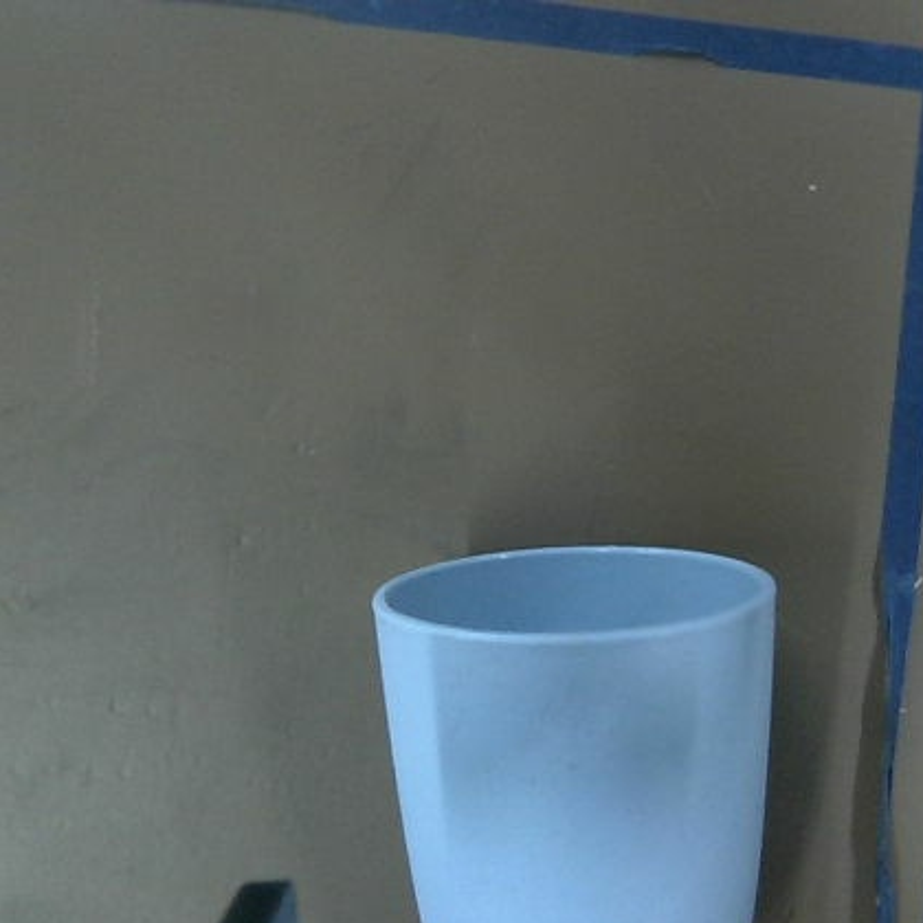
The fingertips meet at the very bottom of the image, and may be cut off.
**Question:** Give the fingertip-relative position of the cup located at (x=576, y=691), gripper frame.
**Answer:** left by 0.4 cm, up by 2.9 cm, forward by 1.4 cm

